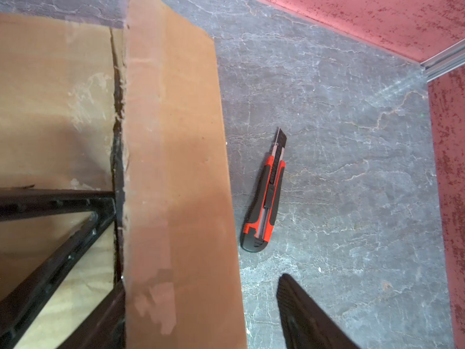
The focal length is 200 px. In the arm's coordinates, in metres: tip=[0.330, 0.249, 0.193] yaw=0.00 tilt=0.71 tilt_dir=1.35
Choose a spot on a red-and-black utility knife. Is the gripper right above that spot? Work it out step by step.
Red-and-black utility knife: pixel (258, 227)
Where the gripper would land: (177, 245)
Gap right in the picture ≈ 0.115 m
Gap up in the picture ≈ 0.021 m
Picture right, in the arm's axes = (cos(yaw), sin(yaw)) = (cos(0.00), sin(0.00)) = (1.000, 0.000)
Picture up, in the arm's axes = (-sin(yaw), cos(yaw)) = (0.000, 1.000)
Move = gap right × picture right + gap up × picture up = 0.115 × (1.000, 0.000) + 0.021 × (0.000, 1.000) = (0.115, 0.021) m
Goal = tip + move = (0.330, 0.249) + (0.115, 0.021) = (0.445, 0.270) m
Length of the move = √(0.115² + 0.021²) = 0.117 m
Lined up (within 0.02 m)? 0.117 ≥ 0.02, so no
